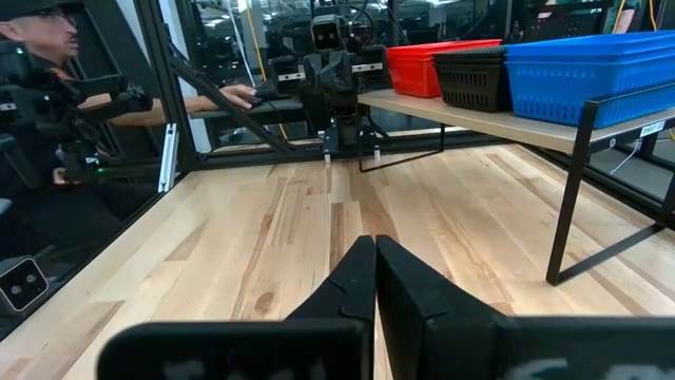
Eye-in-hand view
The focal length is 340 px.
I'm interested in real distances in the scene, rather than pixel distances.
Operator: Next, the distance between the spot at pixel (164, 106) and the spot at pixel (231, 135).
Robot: 0.171 metres.
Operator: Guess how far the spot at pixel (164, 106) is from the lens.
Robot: 0.696 metres.
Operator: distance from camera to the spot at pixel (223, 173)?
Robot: 0.726 metres.
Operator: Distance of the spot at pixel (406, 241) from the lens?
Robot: 0.432 metres.
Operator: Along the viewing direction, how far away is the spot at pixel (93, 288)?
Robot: 0.391 metres.
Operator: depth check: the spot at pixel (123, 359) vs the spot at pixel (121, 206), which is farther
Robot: The spot at pixel (121, 206).
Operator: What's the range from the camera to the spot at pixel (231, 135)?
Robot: 0.834 metres.
